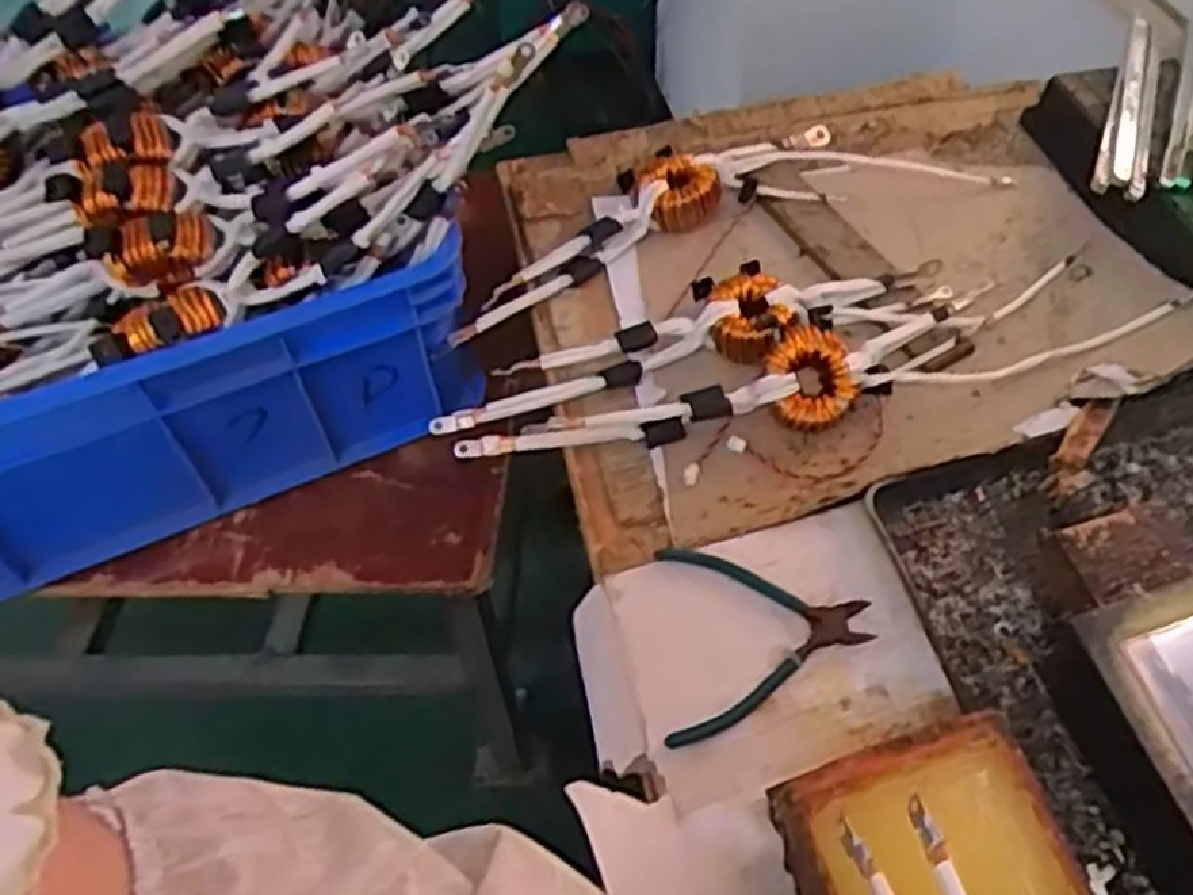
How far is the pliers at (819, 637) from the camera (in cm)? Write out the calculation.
Edge pixels: (664, 744), (868, 602)
Physical size across the view ≈ 15.9 cm
Apparent size = √((868 - 664)² + (744 - 602)²) = 249 px
Focal length ≈ 960 px
Depth = focal length × physical size / apparent size = 960 × 15.9 / 249 = 61.3 cm
